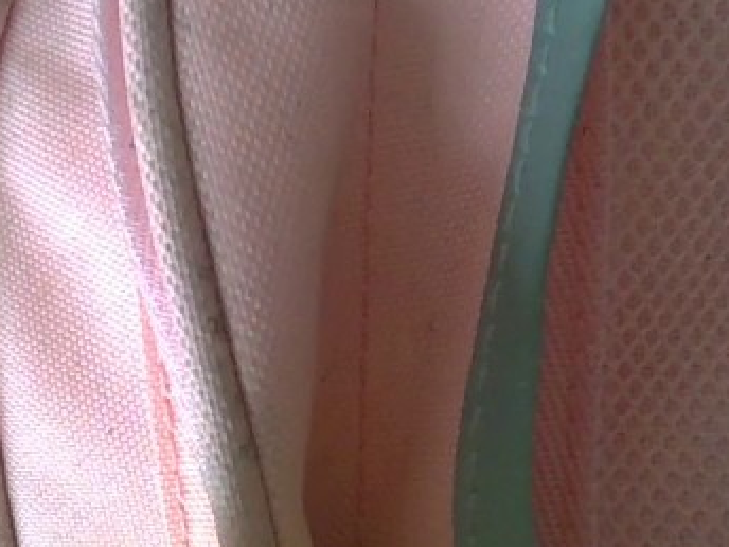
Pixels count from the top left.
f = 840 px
How much deeper does the spot at column 9, row 516 sit in the image than the spot at column 229, row 539?
0.03m.
How far from the camera would you say the spot at column 104, row 503 is?
Options: 0.09m | 0.41m | 0.19m
0.09m
Find the distance between the spot at column 598, row 246 and the camera.
Options: 0.13m | 0.19m | 0.09m | 0.06m
0.09m
Quick check: how far is the spot at column 26, row 238 from the spot at column 490, row 253?
Options: 0.01m | 0.05m | 0.11m | 0.02m
0.05m
Based on this photo, what's the distance between the spot at column 683, row 102 and the spot at column 229, row 539?
Options: 0.06m | 0.01m | 0.03m | 0.02m
0.06m
